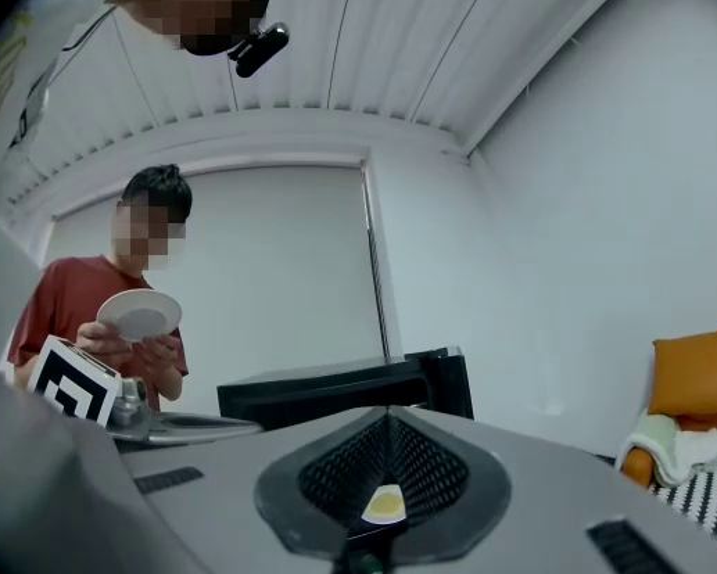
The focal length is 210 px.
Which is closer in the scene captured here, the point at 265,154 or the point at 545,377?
the point at 545,377

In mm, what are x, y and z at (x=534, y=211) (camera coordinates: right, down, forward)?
(1229, -573, 1164)

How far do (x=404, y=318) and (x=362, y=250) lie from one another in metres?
0.604

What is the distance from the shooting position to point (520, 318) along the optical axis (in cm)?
129.2

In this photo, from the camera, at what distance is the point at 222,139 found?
1.281 metres

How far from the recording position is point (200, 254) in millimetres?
1264

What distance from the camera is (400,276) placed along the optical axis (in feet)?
3.980

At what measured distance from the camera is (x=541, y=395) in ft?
3.458

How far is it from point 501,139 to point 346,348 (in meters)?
2.099

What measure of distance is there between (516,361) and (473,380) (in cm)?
42.4

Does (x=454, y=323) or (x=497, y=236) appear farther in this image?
(x=497, y=236)

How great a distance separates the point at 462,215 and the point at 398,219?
1.827 feet

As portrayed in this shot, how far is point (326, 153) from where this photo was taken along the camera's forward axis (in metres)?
1.585

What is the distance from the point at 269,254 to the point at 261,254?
0.055 metres

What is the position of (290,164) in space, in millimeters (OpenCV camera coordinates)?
(-565, -994, 1587)

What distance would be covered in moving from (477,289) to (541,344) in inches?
24.67

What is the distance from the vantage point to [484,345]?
1.173 meters

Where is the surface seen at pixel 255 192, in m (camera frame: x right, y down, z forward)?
(-0.769, -0.707, 1.462)

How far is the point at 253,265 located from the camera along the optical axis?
1.314 metres

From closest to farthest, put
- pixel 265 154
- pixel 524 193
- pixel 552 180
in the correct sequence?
pixel 552 180
pixel 524 193
pixel 265 154

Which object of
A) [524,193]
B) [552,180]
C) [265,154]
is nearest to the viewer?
[552,180]

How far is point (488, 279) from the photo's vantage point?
4.366 feet
